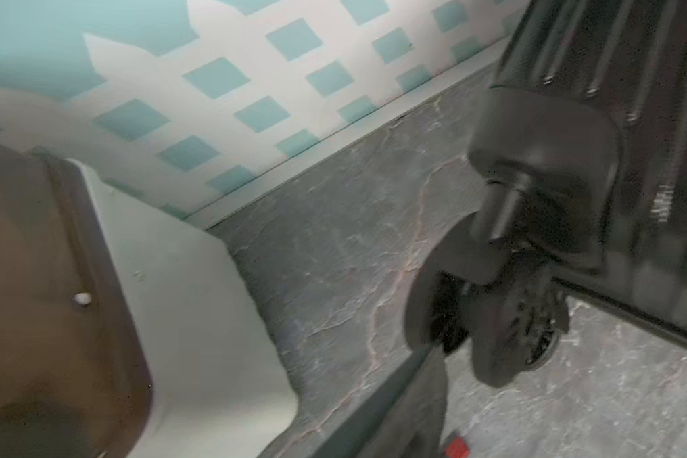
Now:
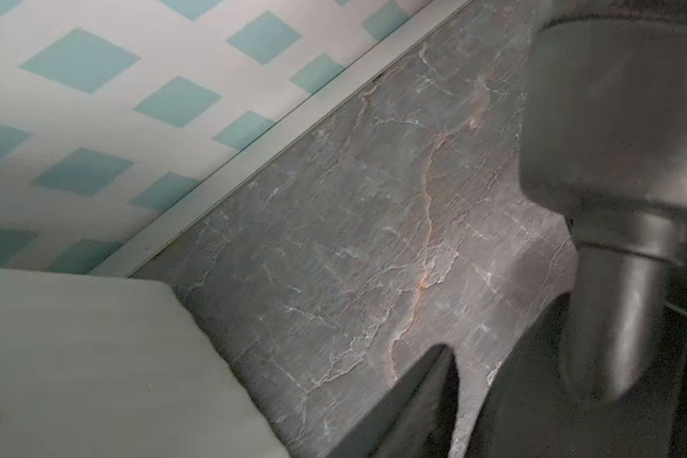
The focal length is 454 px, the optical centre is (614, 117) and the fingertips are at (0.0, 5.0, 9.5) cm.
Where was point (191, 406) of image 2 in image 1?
[233, 320]
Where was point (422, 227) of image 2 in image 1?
[413, 227]
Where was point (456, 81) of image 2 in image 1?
[457, 126]
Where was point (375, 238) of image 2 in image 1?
[378, 230]
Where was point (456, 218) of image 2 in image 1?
[439, 223]
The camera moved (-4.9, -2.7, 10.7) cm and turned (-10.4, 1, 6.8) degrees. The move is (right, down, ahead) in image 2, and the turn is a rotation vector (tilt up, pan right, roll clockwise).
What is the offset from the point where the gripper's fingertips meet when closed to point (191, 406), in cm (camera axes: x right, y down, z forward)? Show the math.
In image 1: (233, 320)
Lens distortion: small
Without the rotation = (233, 320) rotated by (10.4, -1, -6.8) degrees = (267, 270)
Disparity in y = 270 - 406 = -136 px
Pixels from centre = 270 - 117 = 153 px
Depth = (focal length · move down - pixels from centre · move ahead) / disparity = (454 · (-2.7) - 153 · 10.7) / (-136) = (-1225.8 - 1637.1) / (-136) = -2862.9 / (-136) = 21.1 cm
Right of the camera ≈ -19.8 cm
Down from the camera ≈ 12.6 cm
Offset = (right, down, depth) - fingertips = (-19.8, 12.6, 21.1) - (0.0, 5.0, 9.5) = (-19.8, 7.6, 11.6) cm
Between the fingers? no
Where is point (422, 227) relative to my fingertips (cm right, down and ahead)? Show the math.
In image 1: (413, 227)
Lens distortion: small
Without the rotation = (413, 227) rotated by (10.4, -1, -6.8) degrees = (419, 166)
Disparity in y = 166 - 227 = -61 px
Pixels from centre = 166 - 117 = 49 px
Depth = (focal length · move down - pixels from centre · move ahead) / disparity = (454 · (-2.7) - 49 · 10.7) / (-61) = (-1225.8 - 524.3) / (-61) = -1750.1 / (-61) = 28.7 cm
Right of the camera ≈ -12.2 cm
Down from the camera ≈ 6.5 cm
Offset = (right, down, depth) - fingertips = (-12.2, 6.5, 28.7) - (0.0, 5.0, 9.5) = (-12.2, 1.5, 19.2) cm
Between the fingers? no
